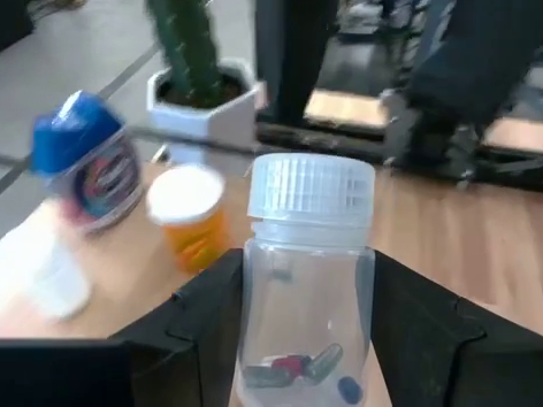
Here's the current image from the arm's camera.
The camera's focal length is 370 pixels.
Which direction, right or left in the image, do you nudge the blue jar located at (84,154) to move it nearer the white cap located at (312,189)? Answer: right
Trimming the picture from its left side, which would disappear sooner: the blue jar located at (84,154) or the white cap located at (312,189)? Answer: the blue jar
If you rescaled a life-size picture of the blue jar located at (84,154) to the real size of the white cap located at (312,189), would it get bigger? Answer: no
